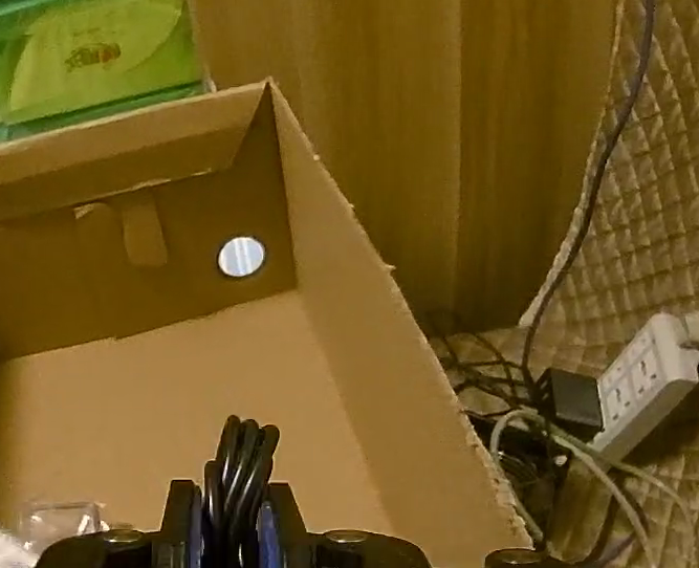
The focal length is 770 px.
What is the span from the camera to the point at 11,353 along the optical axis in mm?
409

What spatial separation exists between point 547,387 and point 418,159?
282mm

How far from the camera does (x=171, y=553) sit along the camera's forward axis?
9.4cm

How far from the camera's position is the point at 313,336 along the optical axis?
1.360ft

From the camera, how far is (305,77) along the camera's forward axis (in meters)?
0.754

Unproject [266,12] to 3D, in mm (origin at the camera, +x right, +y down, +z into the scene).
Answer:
(-72, -254, 703)

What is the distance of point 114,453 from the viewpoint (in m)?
0.360

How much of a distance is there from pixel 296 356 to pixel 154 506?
0.363ft

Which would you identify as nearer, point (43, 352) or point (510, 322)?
point (43, 352)

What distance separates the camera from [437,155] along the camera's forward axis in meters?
0.858

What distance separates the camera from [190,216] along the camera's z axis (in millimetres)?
394

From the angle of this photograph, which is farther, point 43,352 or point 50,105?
point 50,105

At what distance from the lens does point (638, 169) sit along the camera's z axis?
73.7cm

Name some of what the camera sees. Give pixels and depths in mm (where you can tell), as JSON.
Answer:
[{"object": "coiled black cable", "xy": [243, 460]}, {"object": "crinkled clear wrapper", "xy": [58, 520]}, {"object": "power strip", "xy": [645, 371], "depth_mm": 667}]

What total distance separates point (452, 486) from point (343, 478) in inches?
5.29

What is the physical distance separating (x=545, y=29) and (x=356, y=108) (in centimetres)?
23.0

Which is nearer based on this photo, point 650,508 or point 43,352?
point 43,352

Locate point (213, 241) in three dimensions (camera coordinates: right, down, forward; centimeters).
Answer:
(-7.1, -2.2, 40.7)
